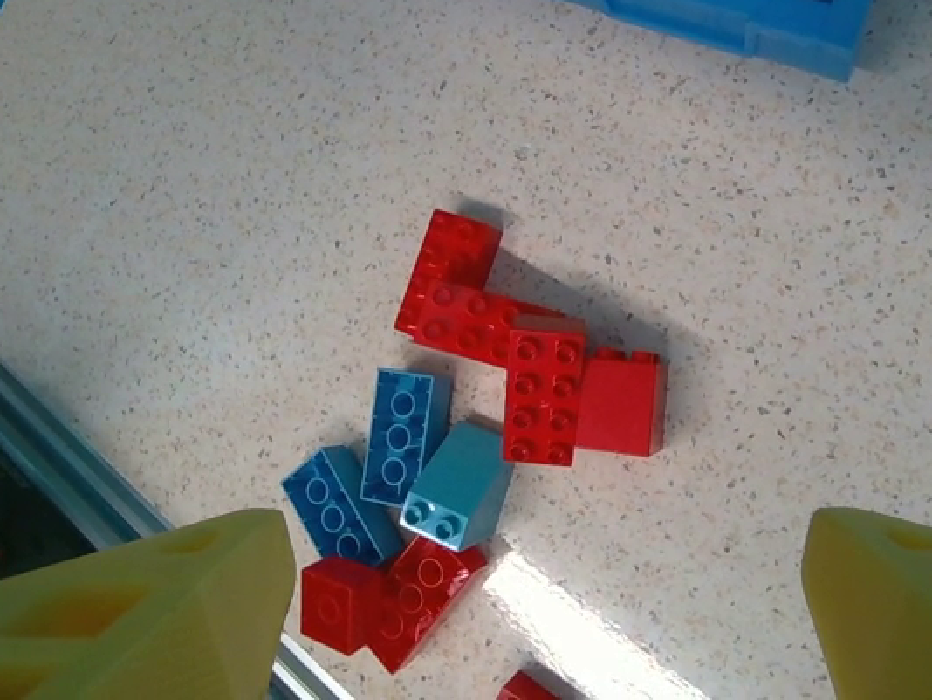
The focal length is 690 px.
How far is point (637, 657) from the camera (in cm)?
29.8
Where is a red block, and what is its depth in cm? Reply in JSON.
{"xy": [547, 343], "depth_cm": 28.4}
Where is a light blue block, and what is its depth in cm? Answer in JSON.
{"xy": [454, 503], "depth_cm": 29.9}
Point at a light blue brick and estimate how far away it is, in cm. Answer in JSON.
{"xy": [412, 402], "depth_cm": 34.0}
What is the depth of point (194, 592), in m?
0.068
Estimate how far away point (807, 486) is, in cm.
28.4
